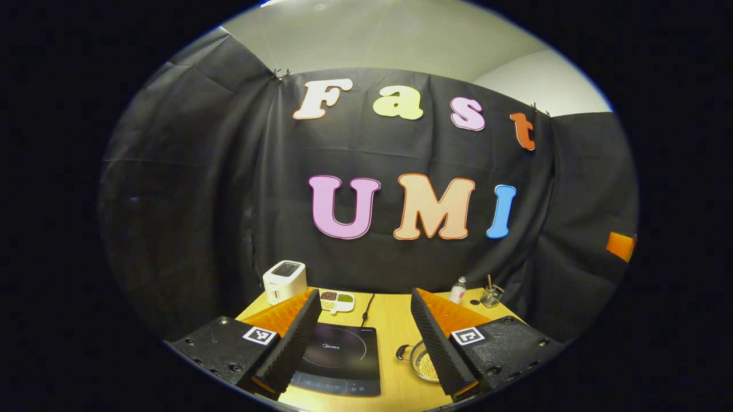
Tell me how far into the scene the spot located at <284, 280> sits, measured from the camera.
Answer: About 0.533 meters.
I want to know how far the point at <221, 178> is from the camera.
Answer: About 0.545 meters.
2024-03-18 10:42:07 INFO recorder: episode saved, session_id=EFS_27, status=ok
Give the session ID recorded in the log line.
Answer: EFS_27
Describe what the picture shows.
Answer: A fisheye view shows two gripper jaws with square markers over a wooden table holding a black cooktop, a white appliance, a divided white dish and other kitchen items, with colourful letters on a black curtain behind.
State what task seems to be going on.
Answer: It looks like the gripper is set up for a cooking task at a table with a cooktop, though it isn't clearly holding anything yet.
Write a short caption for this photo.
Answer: A gripper faces a small cooking setup beneath colourful letters on a black curtain.
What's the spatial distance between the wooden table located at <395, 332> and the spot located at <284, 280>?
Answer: About 0.427 meters.
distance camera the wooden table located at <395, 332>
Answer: About 0.483 meters.
